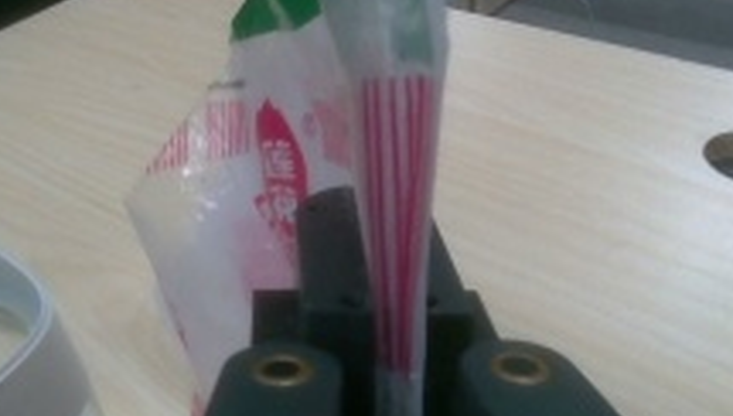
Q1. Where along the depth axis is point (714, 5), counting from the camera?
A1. 72.2 in from the camera.

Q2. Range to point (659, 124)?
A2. 16.9 in from the camera.

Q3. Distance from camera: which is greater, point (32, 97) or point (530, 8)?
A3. Point (530, 8) lies farther out.

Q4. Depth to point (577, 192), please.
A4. 15.3 in from the camera.

